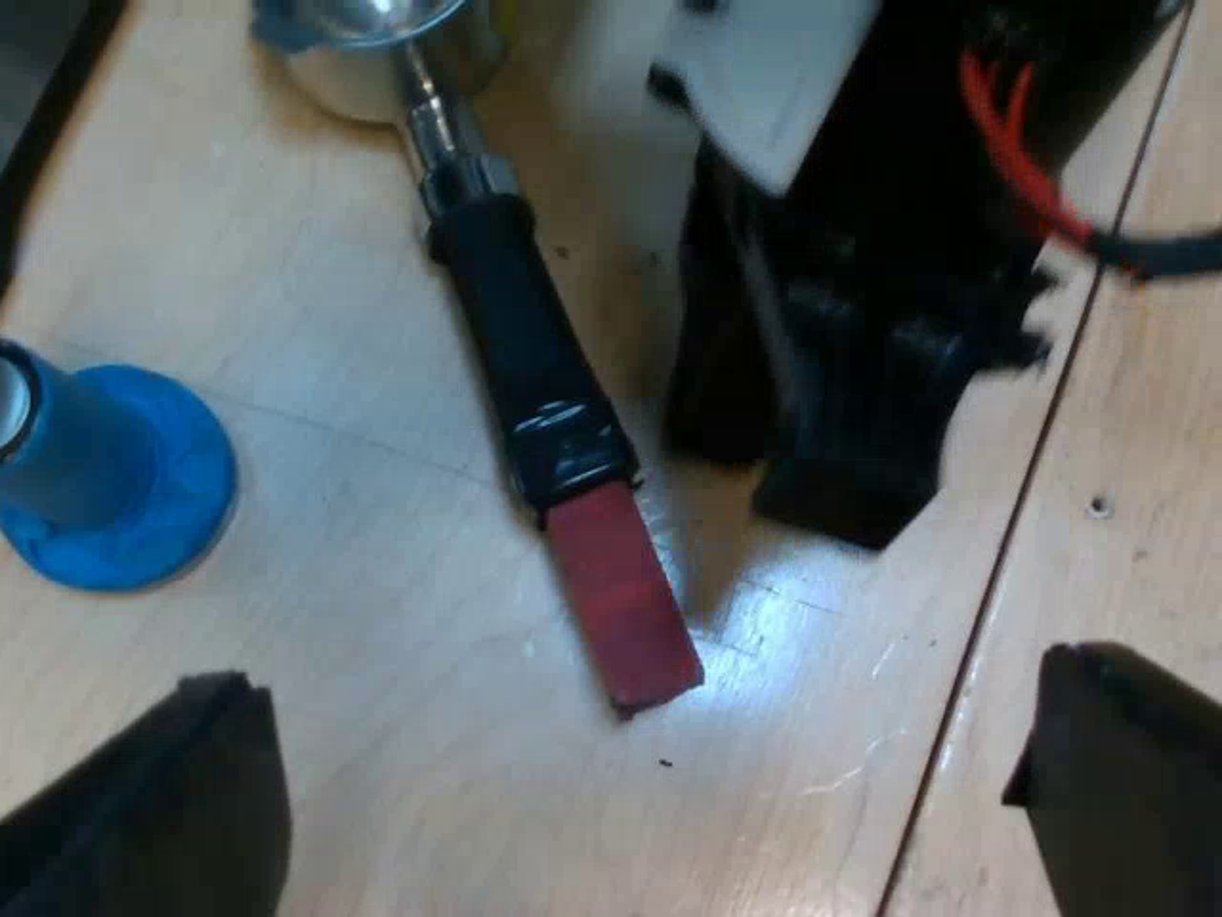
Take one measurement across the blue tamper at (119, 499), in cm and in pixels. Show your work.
Real size: about 5.0 cm
Endpoints: (119, 365), (119, 591)
Size in pixels = 591 - 365 = 226 px
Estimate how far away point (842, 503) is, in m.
0.160
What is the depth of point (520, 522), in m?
0.269
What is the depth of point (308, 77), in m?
0.269
